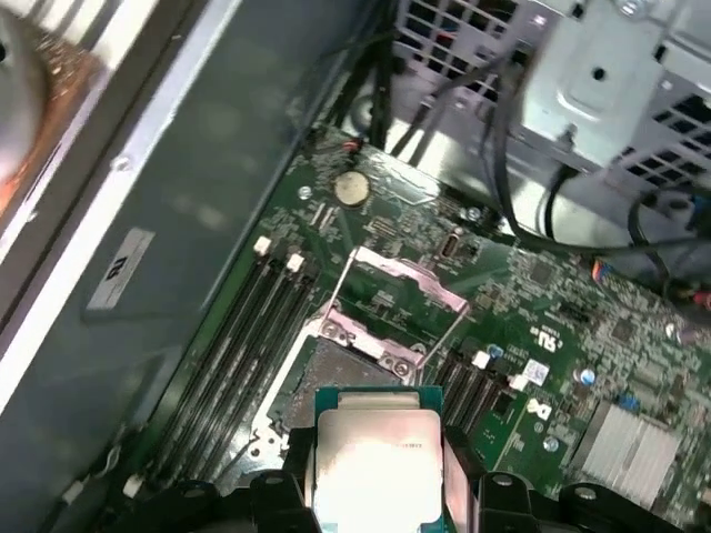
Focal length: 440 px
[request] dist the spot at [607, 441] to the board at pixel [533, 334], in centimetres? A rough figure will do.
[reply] 7 cm
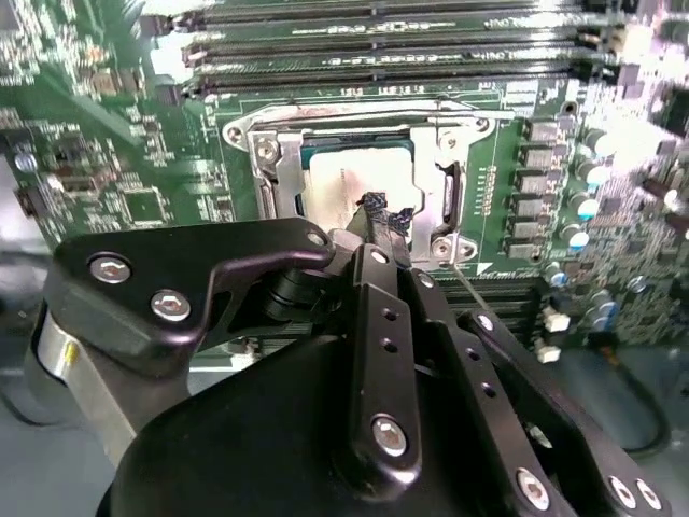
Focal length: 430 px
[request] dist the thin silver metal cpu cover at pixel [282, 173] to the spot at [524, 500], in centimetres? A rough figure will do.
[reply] 13 cm
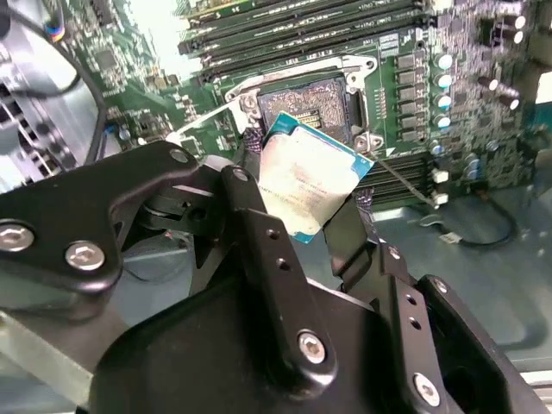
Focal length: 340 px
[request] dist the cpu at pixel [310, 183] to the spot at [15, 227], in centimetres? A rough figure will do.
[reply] 11 cm
